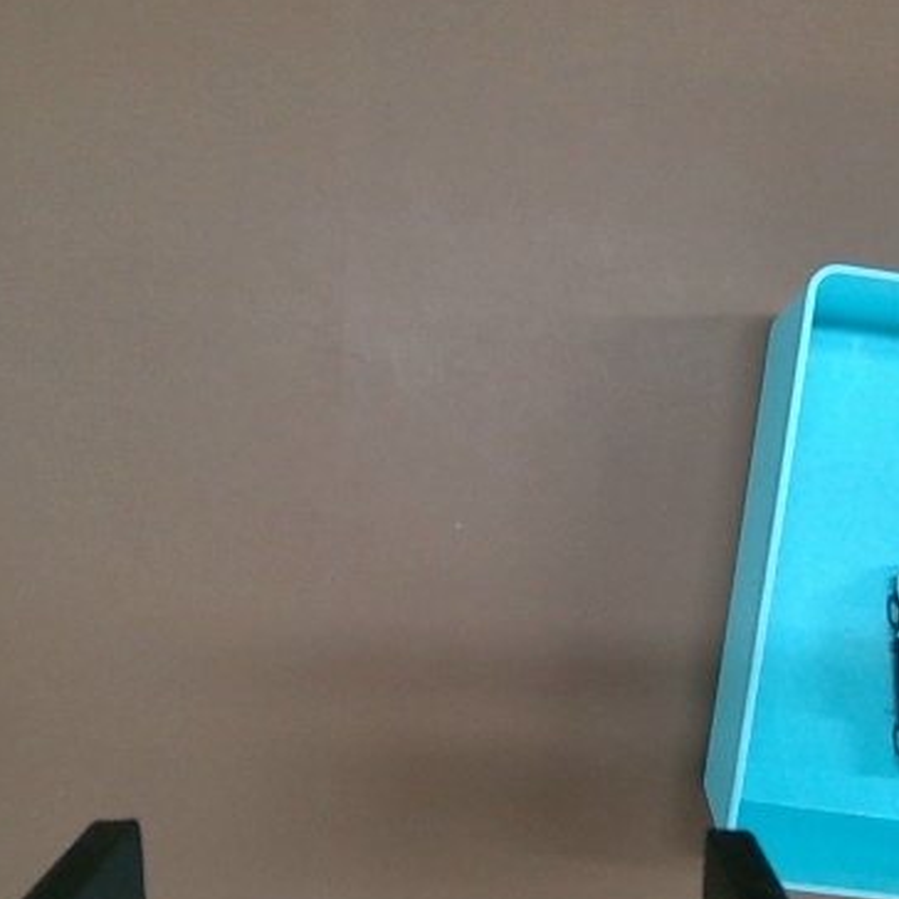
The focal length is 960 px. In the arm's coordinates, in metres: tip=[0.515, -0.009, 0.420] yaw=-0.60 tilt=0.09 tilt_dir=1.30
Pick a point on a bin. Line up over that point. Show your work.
Bin: at (759, 626)
Spot straight below the gripper: (492, 582)
Error right in the image ≈ 0.137 m
Error up in the image ≈ -0.012 m
Image right, in the arm's axes = (cos(yaw), sin(yaw)) = (cos(-0.60), sin(-0.60)) = (0.825, -0.565)
Image up, in the arm's axes = (-sin(yaw), cos(yaw)) = (0.565, 0.825)
Move = error right × image right + error up × image up = 0.137 × (0.825, -0.565) + (-0.012) × (0.565, 0.825) = (0.106, -0.087) m
New position = tip + move = (0.515, -0.009) + (0.106, -0.087) = (0.621, -0.096) m
Distance to move = √(0.106² + (-0.087)²) = 0.137 m
Lined up to begin with (within 0.02 m)? 0.137 ≥ 0.02, so no
